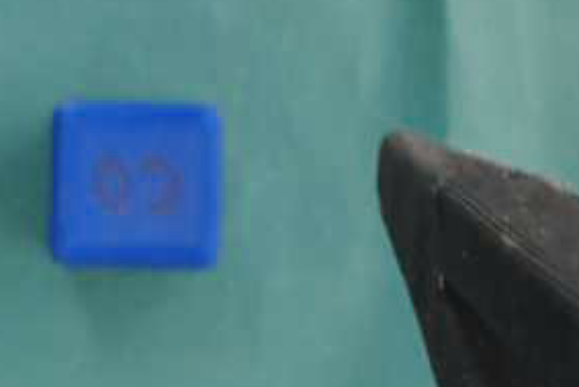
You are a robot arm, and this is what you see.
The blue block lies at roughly thirty centimetres from the camera.
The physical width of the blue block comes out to four centimetres.
